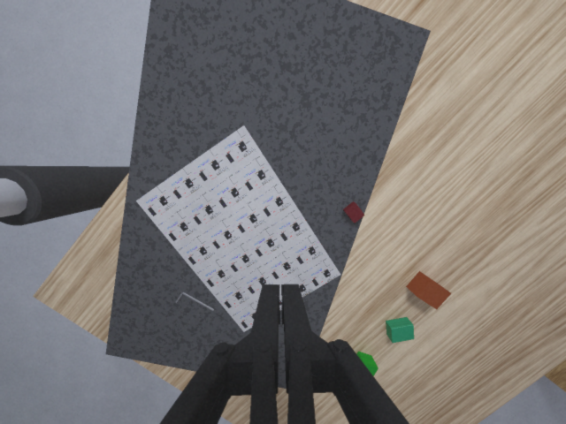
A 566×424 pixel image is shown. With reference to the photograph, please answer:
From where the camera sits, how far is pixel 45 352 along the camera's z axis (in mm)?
1081

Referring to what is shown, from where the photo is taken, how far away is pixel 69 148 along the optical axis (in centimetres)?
87.9

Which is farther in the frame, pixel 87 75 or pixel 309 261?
pixel 87 75

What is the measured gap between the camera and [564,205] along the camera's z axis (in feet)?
1.18

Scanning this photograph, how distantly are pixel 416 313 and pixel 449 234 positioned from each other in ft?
0.53

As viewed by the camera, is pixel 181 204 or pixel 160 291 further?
pixel 160 291

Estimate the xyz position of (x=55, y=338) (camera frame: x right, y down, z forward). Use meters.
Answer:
(-1.163, 0.648, 1.066)

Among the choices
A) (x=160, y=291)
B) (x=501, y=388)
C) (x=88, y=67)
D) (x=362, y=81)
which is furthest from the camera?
(x=88, y=67)

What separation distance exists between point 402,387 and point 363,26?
65.4 cm

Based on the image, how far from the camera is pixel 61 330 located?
3.469ft

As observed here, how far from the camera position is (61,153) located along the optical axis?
0.88m

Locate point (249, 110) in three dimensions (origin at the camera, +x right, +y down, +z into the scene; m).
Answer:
(-0.049, -0.151, 0.311)

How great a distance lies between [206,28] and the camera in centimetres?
28.8

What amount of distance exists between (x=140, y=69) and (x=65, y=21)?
300 millimetres

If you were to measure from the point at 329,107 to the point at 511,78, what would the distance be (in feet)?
0.91

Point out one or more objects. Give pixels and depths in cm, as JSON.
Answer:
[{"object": "block", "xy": [354, 212], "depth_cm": 33.7}, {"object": "hex key", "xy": [193, 299], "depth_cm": 37.0}]

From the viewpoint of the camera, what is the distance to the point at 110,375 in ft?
3.69

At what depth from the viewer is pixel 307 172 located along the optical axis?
1.092 feet
